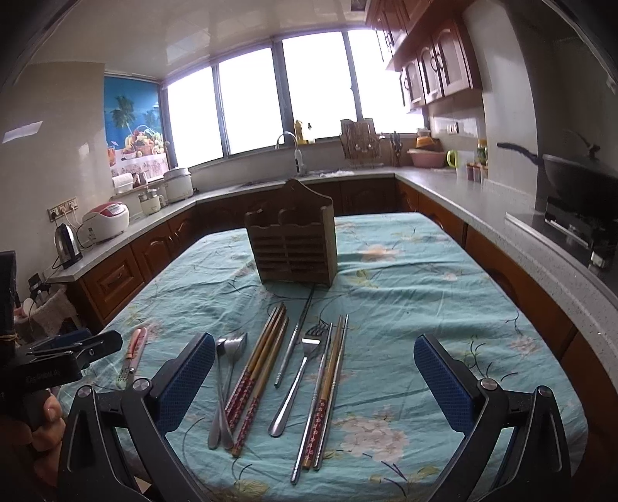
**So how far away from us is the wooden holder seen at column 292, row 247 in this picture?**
15 inches

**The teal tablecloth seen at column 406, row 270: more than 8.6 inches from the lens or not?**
yep

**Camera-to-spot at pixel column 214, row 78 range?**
63 inches

